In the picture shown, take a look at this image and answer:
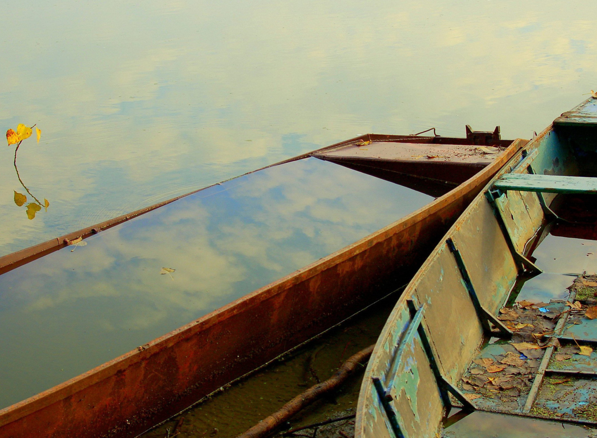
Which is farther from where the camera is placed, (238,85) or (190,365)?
(238,85)

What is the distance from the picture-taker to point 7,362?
4738mm

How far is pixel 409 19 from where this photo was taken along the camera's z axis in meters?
17.7

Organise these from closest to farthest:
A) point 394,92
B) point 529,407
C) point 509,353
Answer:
point 529,407
point 509,353
point 394,92

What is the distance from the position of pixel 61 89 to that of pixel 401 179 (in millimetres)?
8526

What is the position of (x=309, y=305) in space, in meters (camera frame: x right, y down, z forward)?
(0.10, 0.76, 4.70)

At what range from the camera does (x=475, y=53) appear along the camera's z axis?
14.4 m

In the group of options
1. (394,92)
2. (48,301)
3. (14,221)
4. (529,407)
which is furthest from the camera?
(394,92)

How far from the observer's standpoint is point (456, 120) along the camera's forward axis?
10.8 m

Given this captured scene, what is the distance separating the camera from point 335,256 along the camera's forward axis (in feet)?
15.3

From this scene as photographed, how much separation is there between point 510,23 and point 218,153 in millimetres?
12132

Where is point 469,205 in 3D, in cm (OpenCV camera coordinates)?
(162, -13, 511)

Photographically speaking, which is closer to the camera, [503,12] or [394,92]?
[394,92]

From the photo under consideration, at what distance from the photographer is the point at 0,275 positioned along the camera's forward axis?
5629mm

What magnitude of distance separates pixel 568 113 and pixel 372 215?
127 inches

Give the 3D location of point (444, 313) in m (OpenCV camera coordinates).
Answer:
(1.07, 0.69, 3.94)

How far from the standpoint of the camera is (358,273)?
5.04 m

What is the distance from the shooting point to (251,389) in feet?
14.1

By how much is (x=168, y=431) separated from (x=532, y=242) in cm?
441

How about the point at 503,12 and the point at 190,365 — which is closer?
the point at 190,365

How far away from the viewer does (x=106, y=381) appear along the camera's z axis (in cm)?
340

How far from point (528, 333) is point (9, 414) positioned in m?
3.85

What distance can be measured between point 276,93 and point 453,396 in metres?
9.34
